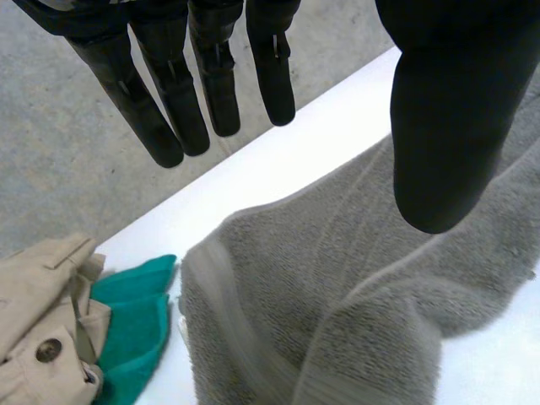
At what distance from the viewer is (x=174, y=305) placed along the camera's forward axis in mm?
365
